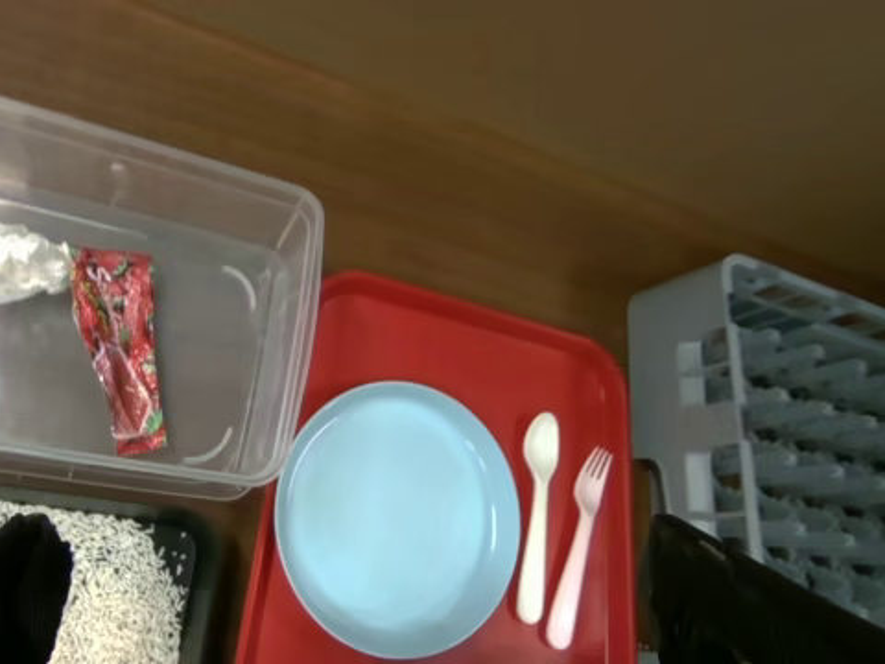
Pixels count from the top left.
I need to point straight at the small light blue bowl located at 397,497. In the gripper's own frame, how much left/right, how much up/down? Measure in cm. 3.0 centimeters to the right / 22.4 centimeters down
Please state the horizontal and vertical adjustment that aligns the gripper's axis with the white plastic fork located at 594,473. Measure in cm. 19.6 centimeters to the right / 24.6 centimeters down
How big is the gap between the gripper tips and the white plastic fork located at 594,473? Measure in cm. 44.8 centimeters
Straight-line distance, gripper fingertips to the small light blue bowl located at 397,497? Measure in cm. 34.9 centimeters
